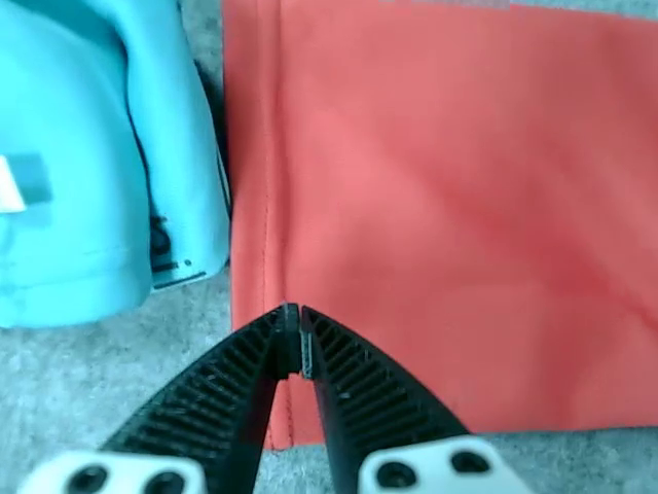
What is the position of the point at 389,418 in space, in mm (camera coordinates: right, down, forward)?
(13, 33, 87)

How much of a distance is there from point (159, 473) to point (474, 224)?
0.127 meters

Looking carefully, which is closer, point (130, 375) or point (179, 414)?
point (179, 414)

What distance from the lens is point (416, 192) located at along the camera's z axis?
0.531 feet

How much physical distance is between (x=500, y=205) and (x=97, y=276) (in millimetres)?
131

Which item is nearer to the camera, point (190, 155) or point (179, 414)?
point (179, 414)

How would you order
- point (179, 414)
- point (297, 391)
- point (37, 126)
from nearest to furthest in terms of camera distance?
1. point (179, 414)
2. point (37, 126)
3. point (297, 391)

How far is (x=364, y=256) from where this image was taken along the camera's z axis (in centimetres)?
16.2

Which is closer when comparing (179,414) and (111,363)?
(179,414)

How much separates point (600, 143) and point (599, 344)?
2.77 inches

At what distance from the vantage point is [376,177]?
6.41 inches

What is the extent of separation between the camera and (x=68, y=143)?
123 mm

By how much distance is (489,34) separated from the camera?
0.168 meters

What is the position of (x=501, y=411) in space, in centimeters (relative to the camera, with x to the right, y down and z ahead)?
(6.2, 5.8, 15.9)

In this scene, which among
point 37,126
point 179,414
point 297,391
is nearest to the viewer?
point 179,414

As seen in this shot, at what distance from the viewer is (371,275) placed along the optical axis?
0.162 meters

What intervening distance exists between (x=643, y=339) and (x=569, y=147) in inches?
2.81

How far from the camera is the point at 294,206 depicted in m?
0.162

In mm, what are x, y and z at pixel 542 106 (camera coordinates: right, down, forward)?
(80, -48, 167)

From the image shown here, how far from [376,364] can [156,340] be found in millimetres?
92

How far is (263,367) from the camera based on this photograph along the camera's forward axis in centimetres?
10.4

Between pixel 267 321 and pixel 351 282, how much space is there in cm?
5.1

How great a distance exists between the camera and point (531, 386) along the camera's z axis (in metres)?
0.161
